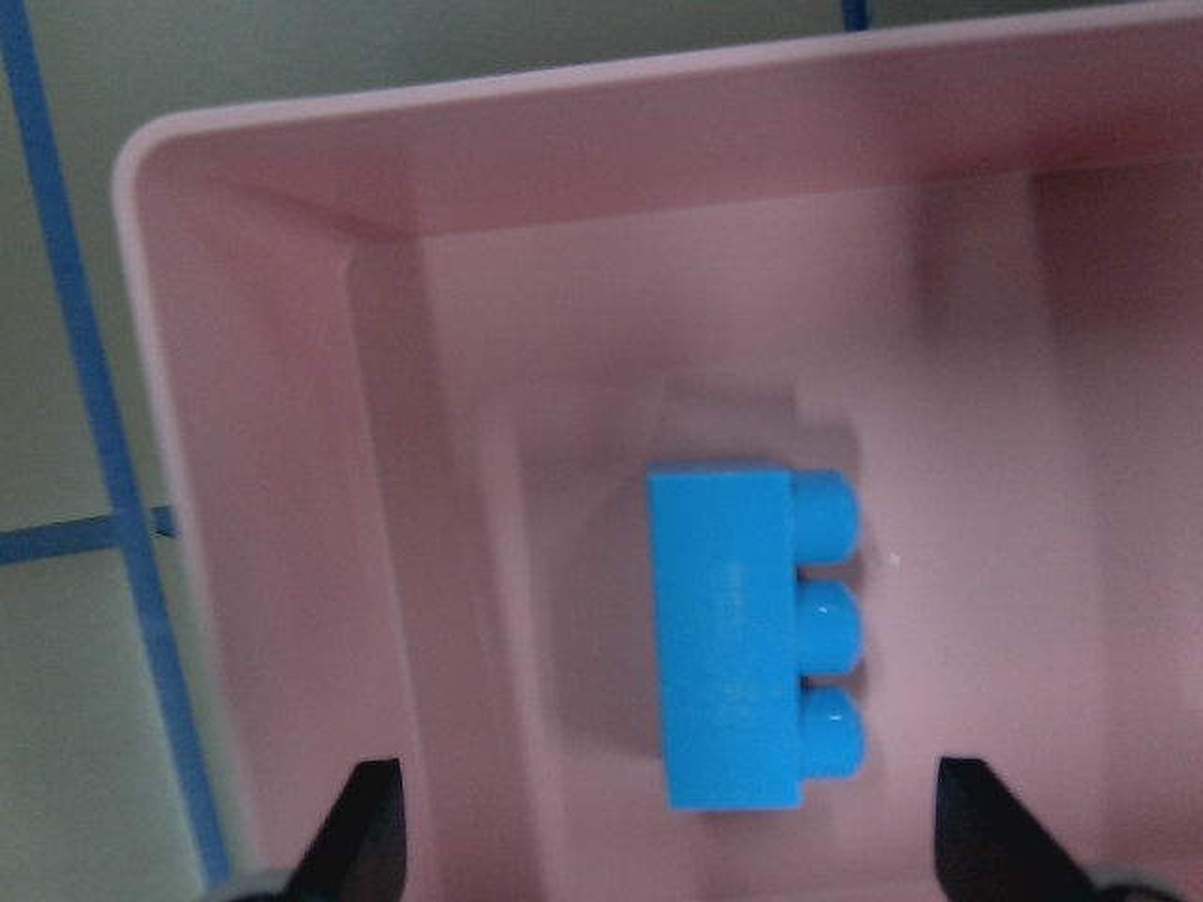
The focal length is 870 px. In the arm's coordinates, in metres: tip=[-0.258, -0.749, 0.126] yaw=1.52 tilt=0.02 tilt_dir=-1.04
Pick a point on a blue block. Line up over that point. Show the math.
Blue block: pixel (745, 630)
Spot straight below the gripper: (654, 614)
Gap right in the picture: about 0.026 m
Gap up in the picture: about -0.005 m
Picture right, in the arm's axes = (cos(yaw), sin(yaw)) = (cos(1.52), sin(1.52)) = (0.051, 0.999)
Picture up, in the arm's axes = (-sin(yaw), cos(yaw)) = (-0.999, 0.051)
Move = gap right * picture right + gap up * picture up = 0.026 * (0.051, 0.999) + (-0.005) * (-0.999, 0.051) = (0.006, 0.026) m
New position = tip + move = (-0.258, -0.749) + (0.006, 0.026) = (-0.252, -0.723) m
Distance to move = sqrt(0.006^2 + 0.026^2) = 0.027 m
Lined up to begin with (within 0.02 m)? 0.027 >= 0.02, so no
